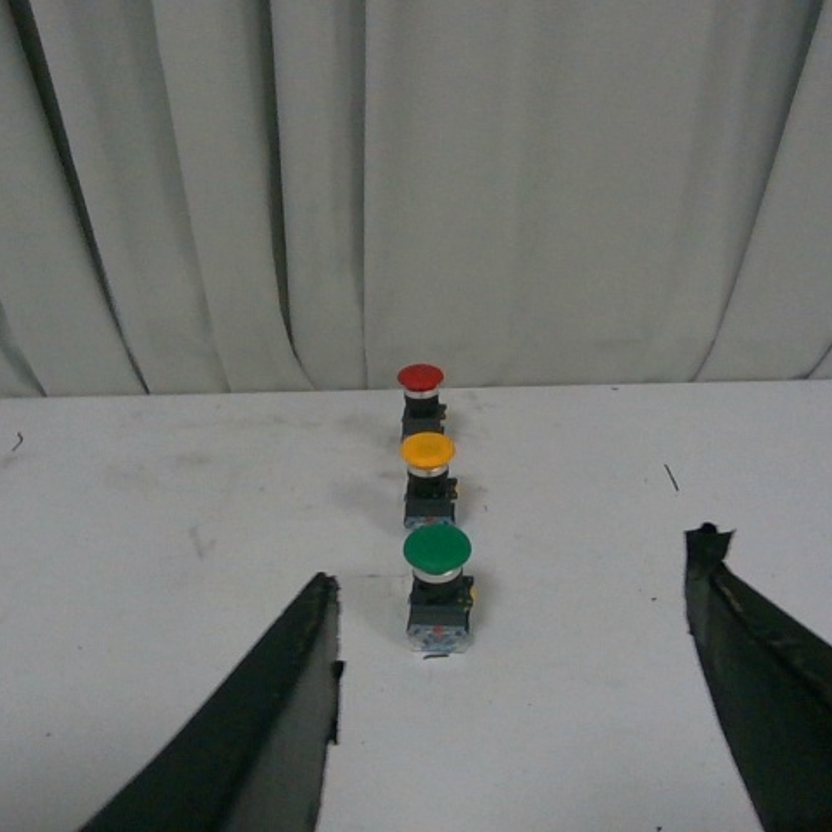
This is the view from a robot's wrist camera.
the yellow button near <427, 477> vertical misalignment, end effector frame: Down: 7.8 inches.
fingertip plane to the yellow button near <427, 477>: 12.4 inches.
